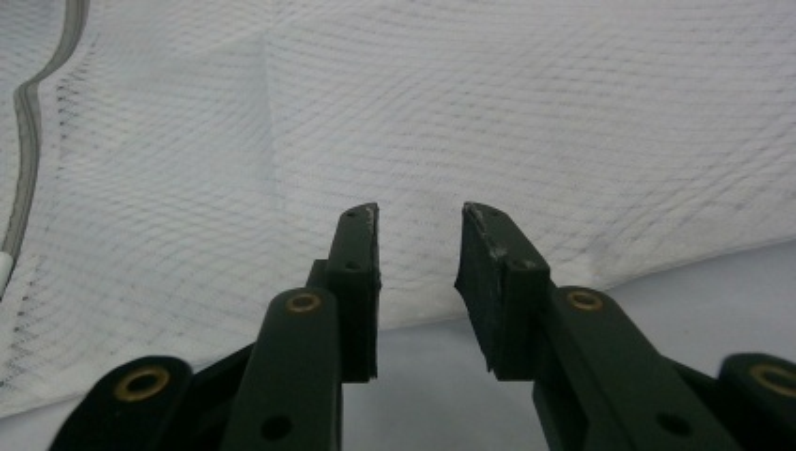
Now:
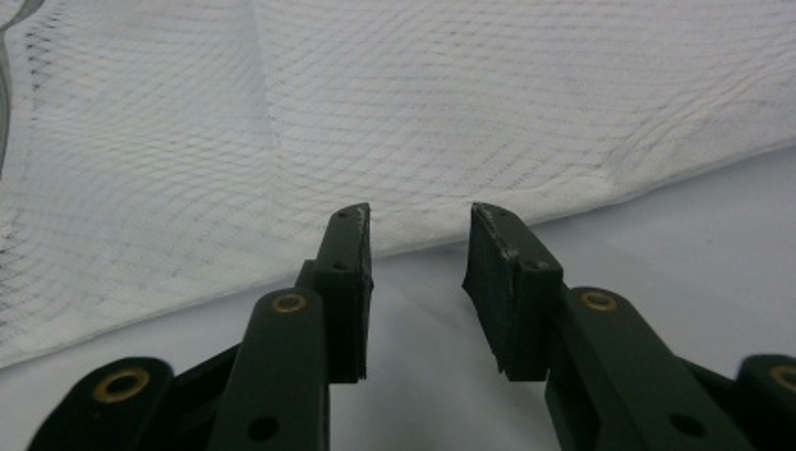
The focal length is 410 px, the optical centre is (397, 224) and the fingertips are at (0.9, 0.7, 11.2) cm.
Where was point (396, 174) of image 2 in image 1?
[392, 246]
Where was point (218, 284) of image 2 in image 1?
[220, 348]
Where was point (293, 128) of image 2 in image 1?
[298, 191]
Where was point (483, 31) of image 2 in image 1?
[481, 103]
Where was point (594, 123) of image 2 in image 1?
[583, 204]
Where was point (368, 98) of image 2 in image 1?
[370, 165]
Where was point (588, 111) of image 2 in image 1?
[578, 192]
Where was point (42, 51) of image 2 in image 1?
[71, 104]
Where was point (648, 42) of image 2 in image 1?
[639, 124]
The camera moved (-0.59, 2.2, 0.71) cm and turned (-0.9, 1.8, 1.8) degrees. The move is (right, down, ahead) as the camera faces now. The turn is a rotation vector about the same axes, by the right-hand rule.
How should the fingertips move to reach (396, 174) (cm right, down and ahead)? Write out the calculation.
Same point in image 1: (392, 246)
Lens distortion: small
Corrected for the turn = (392, 246) rotated by (0.9, -1.8, -1.8) degrees = (380, 240)
Parallax in y = 240 − 174 = 66 px
Pixels from centre = 240 − 224 = 16 px
Depth = (focal length × move down − pixels from centre × move ahead) ÷ parallax = (410 × 2.2 − 16 × 0.71) ÷ 66 = (902 − 11.36) ÷ 66 = 890.64 ÷ 66 = 13.5 cm
Right of the camera = (x − centre x) × depth ÷ focal length = (396 − 397) × 13.5 ÷ 410 = 0.0 cm
Down from the camera = (y − centre y) × depth ÷ focal length = (174 − 224) × 13.5 ÷ 410 = -1.6 cm
Offset = (right, down, depth) − fingertips = (0.0, -1.6, 13.5) − (0.9, 0.7, 11.2) = (-0.9, -2.3, 2.3) cm
Is that point where the fingertips would close? no
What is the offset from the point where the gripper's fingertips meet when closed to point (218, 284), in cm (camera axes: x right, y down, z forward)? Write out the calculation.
Same point in image 1: (220, 348)
Lens distortion: small
Corrected for the turn = (220, 348) rotated by (0.9, -1.8, -1.8) degrees = (209, 348)
Parallax in y = 348 − 284 = 64 px
Pixels from centre = 348 − 224 = 124 px
Depth = (focal length × move down − pixels from centre × move ahead) ÷ parallax = (410 × 2.2 − 124 × 0.71) ÷ 64 = (902 − 88.04) ÷ 64 = 813.96 ÷ 64 = 12.7 cm
Right of the camera = (x − centre x) × depth ÷ focal length = (218 − 397) × 12.7 ÷ 410 = -5.5 cm
Down from the camera = (y − centre y) × depth ÷ focal length = (284 − 224) × 12.7 ÷ 410 = 1.9 cm
Offset = (right, down, depth) − fingertips = (-5.5, 1.9, 12.7) − (0.9, 0.7, 11.2) = (-6.4, 1.2, 1.5) cm
Is that point where the fingertips would close? no
